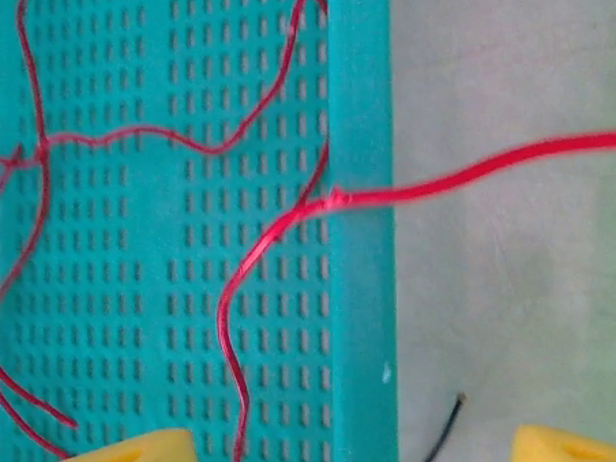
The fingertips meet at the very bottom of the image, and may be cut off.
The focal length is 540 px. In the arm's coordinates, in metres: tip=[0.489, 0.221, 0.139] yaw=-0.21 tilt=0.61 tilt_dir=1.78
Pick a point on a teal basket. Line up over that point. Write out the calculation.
Teal basket: pixel (361, 334)
Spot straight below the gripper: (372, 434)
Gap right in the image ≈ -0.001 m
Gap up in the image ≈ 0.020 m
Image right, in the arm's axes = (cos(yaw), sin(yaw)) = (cos(-0.21), sin(-0.21)) = (0.978, -0.208)
Image up, in the arm's axes = (-sin(yaw), cos(yaw)) = (0.208, 0.978)
Move = gap right * image right + gap up * image up = -0.001 * (0.978, -0.208) + 0.020 * (0.208, 0.978) = (0.003, 0.020) m
Target = tip + move = (0.489, 0.221) + (0.003, 0.020) = (0.492, 0.241) m
Distance to move = sqrt(0.003^2 + 0.020^2) = 0.02022 m
Lined up to begin with (within 0.02 m)? 0.02022 >= 0.02, so no
